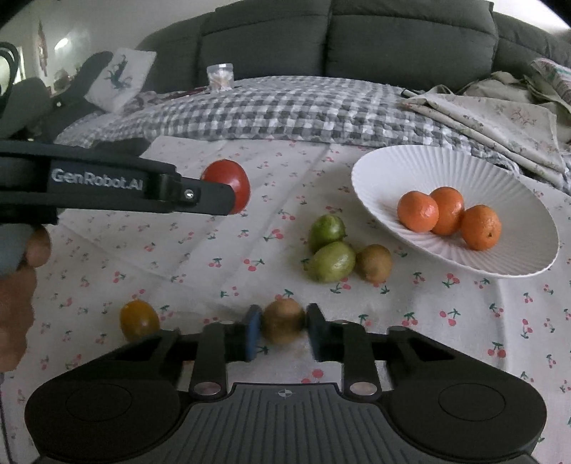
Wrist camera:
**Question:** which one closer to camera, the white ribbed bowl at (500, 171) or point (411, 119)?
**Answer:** the white ribbed bowl at (500, 171)

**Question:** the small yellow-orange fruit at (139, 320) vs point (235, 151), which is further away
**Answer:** point (235, 151)

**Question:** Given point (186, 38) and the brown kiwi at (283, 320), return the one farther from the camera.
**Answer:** point (186, 38)

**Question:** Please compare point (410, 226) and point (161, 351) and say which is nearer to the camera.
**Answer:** point (161, 351)

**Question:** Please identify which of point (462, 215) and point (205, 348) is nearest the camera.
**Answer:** point (205, 348)

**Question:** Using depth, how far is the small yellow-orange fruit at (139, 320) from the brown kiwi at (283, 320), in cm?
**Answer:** 9.6 cm

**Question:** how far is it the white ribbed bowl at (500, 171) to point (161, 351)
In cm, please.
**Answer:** 35.3 cm

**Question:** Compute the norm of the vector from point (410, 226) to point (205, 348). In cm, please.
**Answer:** 17.1 cm

